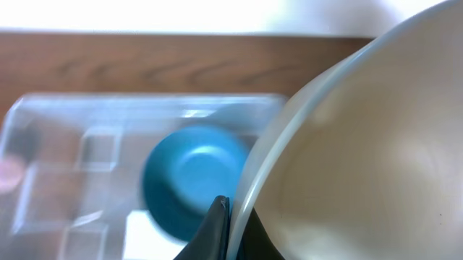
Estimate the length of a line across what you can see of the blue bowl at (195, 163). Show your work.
True size ≈ 16.5 cm
Opposite edges: (150, 214), (234, 136)
Apparent size = √((234 - 150)² + (214 - 136)²) = 115 px
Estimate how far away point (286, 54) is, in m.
0.45
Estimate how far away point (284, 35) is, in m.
0.45
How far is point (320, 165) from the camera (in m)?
0.13
